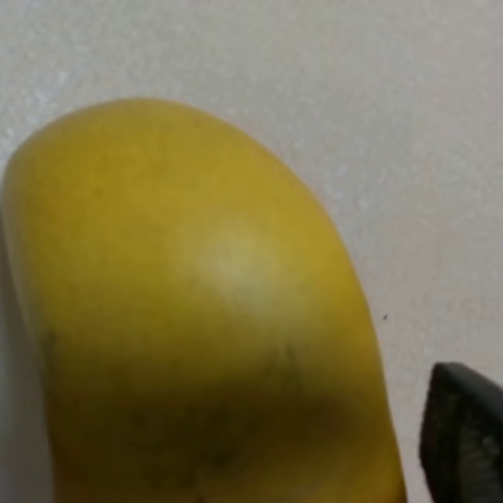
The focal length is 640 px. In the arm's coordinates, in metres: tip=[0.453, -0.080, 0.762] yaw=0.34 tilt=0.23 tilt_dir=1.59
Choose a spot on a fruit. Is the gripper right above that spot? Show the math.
Fruit: pixel (192, 315)
Where the gripper would land: (196, 412)
Error right in the picture ≈ -0.004 m
Error up in the picture ≈ 0.027 m
Picture right, in the arm's axes = (cos(yaw), sin(yaw)) = (cos(0.34), sin(0.34)) = (0.943, 0.333)
Picture up, in the arm's axes = (-sin(yaw), cos(yaw)) = (-0.333, 0.943)
Move = error right · picture right + error up · picture up = -0.004 · (0.943, 0.333) + 0.027 · (-0.333, 0.943) = (-0.013, 0.024) m
New position = tip + move = (0.453, -0.080) + (-0.013, 0.024) = (0.440, -0.056) m
Distance to move = √((-0.013)² + 0.024²) = 0.027 m
Lined up (within 0.02 m)? 0.027 ≥ 0.02, so no
